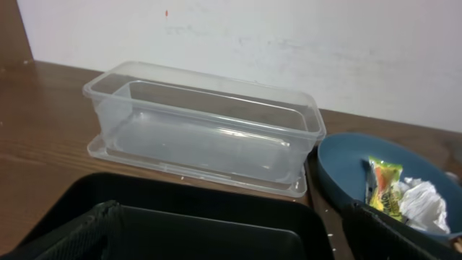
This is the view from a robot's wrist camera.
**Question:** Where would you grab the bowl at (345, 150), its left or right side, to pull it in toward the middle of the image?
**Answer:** Left

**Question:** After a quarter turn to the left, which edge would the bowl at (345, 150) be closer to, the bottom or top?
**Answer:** Top

